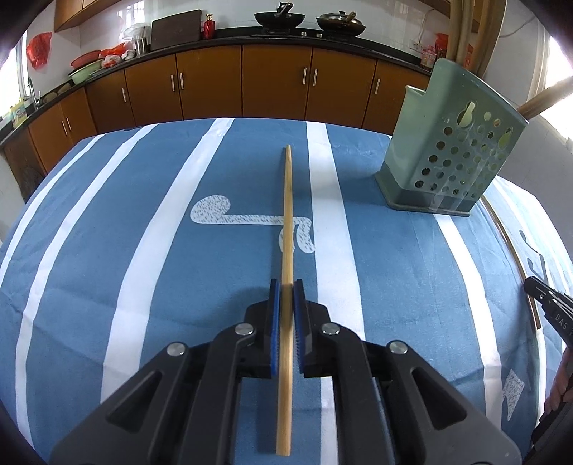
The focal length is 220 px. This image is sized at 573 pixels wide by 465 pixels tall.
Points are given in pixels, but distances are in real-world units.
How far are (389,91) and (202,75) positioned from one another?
1.12 metres

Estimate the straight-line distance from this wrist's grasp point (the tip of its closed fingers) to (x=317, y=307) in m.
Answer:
0.04

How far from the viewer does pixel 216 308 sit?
122mm

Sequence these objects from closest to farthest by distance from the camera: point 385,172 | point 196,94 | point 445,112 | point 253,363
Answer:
point 253,363 < point 445,112 < point 385,172 < point 196,94

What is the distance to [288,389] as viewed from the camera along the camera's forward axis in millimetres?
89

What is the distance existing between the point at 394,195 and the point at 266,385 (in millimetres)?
185

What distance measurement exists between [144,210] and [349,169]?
0.21 meters

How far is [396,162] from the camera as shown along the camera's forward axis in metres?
0.18

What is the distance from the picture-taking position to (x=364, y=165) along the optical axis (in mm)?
232

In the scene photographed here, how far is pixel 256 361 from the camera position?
0.06 m

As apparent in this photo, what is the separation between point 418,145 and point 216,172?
0.606 feet

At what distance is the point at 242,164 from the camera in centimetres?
21.5

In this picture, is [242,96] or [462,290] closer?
[462,290]

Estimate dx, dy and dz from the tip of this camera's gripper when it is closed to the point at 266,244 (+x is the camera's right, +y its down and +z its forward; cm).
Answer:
(-1.4, -2.7, 2.4)

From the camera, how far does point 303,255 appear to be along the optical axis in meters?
0.15

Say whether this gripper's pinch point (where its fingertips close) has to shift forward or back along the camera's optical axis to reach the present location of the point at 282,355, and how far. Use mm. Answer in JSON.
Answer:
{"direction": "back", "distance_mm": 32}

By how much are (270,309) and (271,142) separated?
0.696 feet

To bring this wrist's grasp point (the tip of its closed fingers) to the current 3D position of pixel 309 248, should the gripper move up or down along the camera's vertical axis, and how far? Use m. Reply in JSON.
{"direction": "up", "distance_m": 0.024}

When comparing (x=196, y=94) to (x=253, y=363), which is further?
(x=196, y=94)

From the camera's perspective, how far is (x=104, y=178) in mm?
193

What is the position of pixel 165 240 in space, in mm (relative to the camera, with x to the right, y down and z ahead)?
(-91, 5, 148)

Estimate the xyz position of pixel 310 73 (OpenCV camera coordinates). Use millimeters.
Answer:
(136, -894, 990)

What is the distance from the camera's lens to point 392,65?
35.45 inches

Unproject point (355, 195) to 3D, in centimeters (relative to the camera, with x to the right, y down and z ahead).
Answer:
(6.5, -3.5, 19.7)

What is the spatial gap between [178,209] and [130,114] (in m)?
1.49

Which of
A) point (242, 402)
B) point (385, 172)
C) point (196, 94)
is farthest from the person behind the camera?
point (196, 94)

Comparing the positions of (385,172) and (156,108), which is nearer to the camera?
(385,172)
